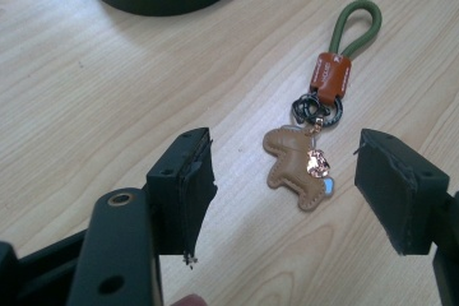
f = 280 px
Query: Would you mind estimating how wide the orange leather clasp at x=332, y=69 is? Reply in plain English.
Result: It's about 25 mm across.
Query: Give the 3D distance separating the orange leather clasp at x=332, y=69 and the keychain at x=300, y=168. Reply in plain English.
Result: approx 78 mm
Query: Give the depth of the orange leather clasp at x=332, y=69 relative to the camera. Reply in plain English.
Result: Looks like 198 mm.
